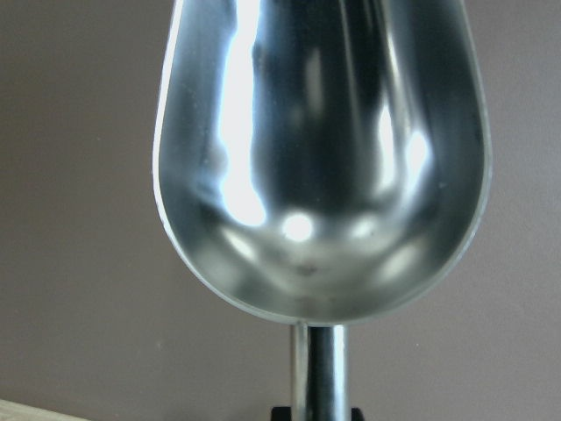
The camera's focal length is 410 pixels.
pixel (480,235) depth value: 25.0 centimetres.
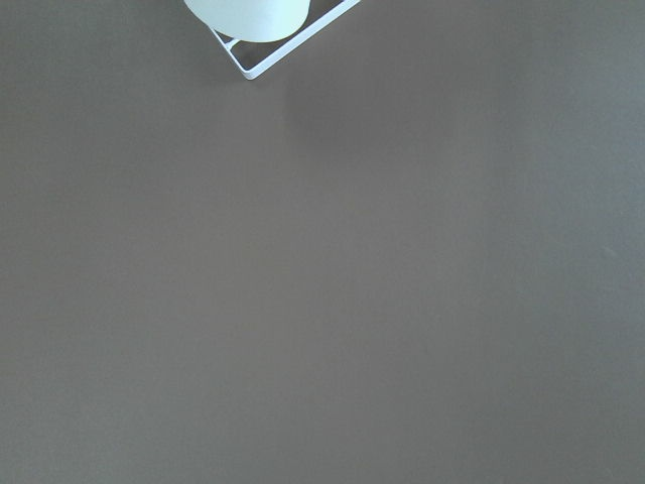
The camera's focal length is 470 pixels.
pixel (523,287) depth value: 31.2 centimetres.
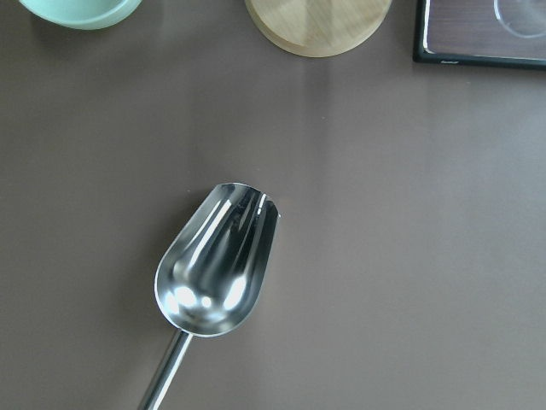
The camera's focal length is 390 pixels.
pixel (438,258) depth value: 39.1 centimetres.
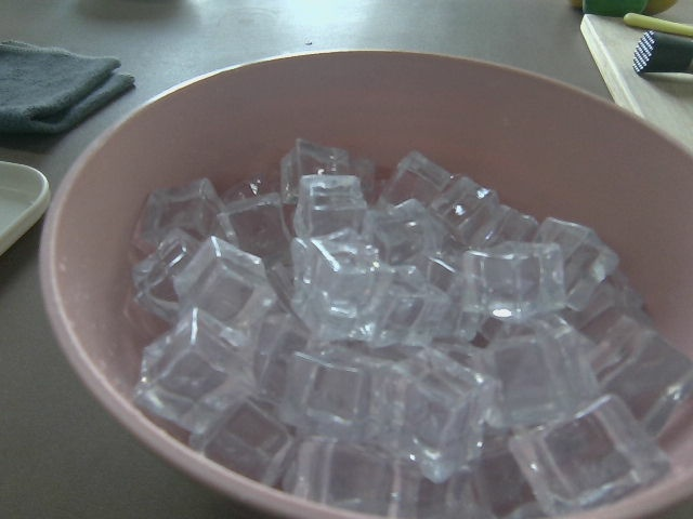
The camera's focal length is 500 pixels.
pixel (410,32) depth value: 51.6 centimetres.
